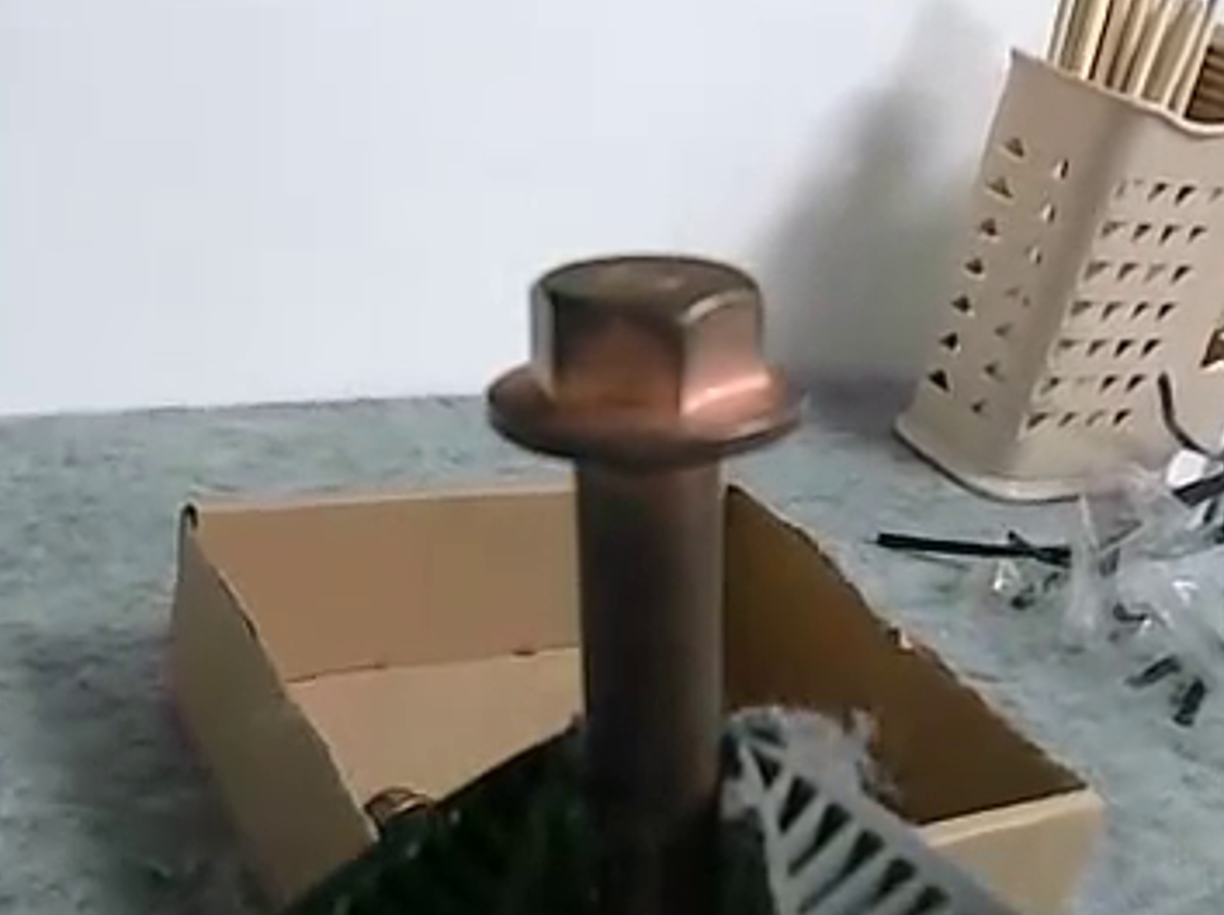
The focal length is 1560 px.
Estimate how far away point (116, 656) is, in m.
0.38
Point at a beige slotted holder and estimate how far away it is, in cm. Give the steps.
Location: (1132, 247)
Endpoints: (1061, 495), (1179, 118)
Size in pixels = √((1179 - 1061)² + (495 - 118)²) = 395 px
Actual size ≈ 15.3 cm
Distance = focal length · actual size / size in pixels = 1560 · 15.3 / 395 = 60.4 cm
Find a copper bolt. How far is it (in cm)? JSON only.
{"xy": [646, 386], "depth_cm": 10.2}
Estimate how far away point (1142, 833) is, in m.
0.42
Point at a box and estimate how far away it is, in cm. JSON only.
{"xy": [369, 646], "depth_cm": 39.4}
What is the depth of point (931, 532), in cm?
57.4
